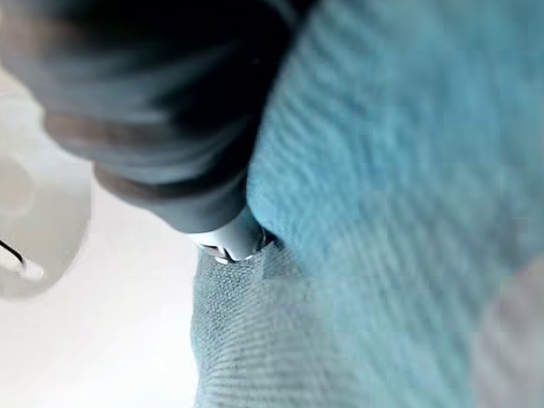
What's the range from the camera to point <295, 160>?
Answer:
It's roughly 6.4 centimeters from the lens.
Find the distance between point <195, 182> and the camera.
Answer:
The depth is 9.1 centimeters.
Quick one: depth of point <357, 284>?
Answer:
Approximately 6.5 centimeters.
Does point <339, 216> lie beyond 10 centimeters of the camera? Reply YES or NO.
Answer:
NO.
